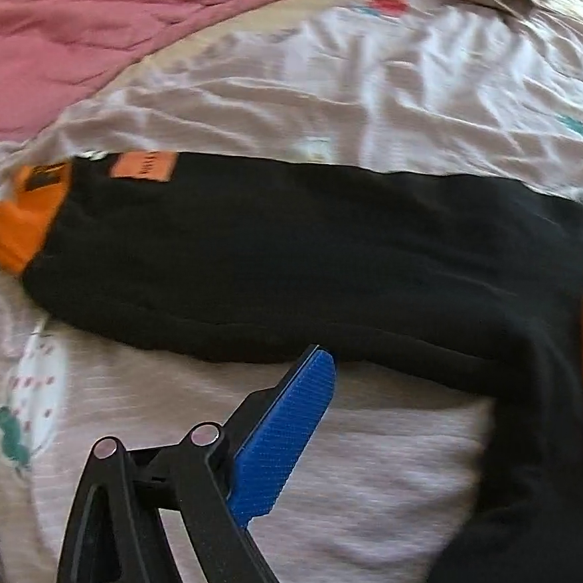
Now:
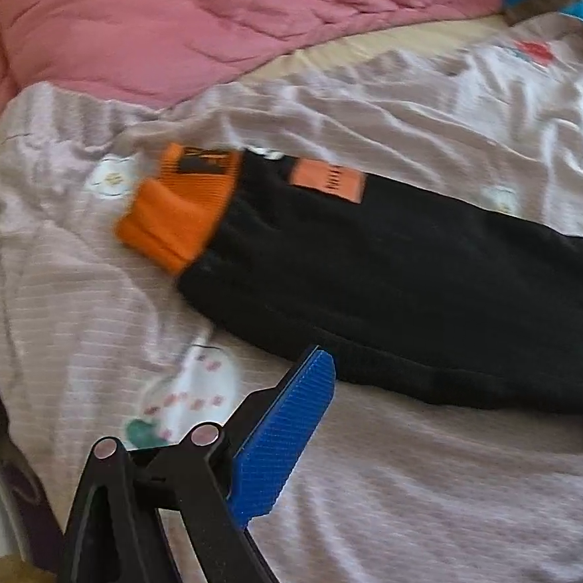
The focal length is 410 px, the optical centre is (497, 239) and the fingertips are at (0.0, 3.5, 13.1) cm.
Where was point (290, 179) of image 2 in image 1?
[110, 173]
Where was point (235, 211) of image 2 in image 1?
[65, 212]
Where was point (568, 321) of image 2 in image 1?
[371, 261]
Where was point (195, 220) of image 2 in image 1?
[35, 226]
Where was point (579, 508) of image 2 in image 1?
[379, 473]
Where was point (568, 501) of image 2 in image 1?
[365, 465]
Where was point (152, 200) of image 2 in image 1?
[4, 218]
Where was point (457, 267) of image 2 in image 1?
[250, 223]
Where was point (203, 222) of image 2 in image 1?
[40, 226]
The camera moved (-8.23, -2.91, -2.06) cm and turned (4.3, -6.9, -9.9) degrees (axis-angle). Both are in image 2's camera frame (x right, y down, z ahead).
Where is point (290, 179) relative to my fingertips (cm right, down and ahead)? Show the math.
Same point in image 1: (110, 173)
Lens distortion: too large to triangulate
Depth by eye ~ 20.7 cm
Right of the camera ~ -11.6 cm
Down from the camera ~ -3.3 cm
Offset = (right, down, depth) - fingertips = (-11.6, -3.3, 20.7) - (0.0, 3.5, 13.1) = (-11.6, -6.8, 7.6) cm
Between the fingers? no
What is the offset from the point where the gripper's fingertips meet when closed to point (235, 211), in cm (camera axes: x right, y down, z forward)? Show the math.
Same point in image 1: (65, 212)
Lens distortion: too large to triangulate
Depth by eye ~ 17.5 cm
Right of the camera ~ -13.1 cm
Down from the camera ~ -1.4 cm
Offset = (right, down, depth) - fingertips = (-13.1, -1.4, 17.5) - (0.0, 3.5, 13.1) = (-13.1, -4.9, 4.4) cm
Between the fingers? no
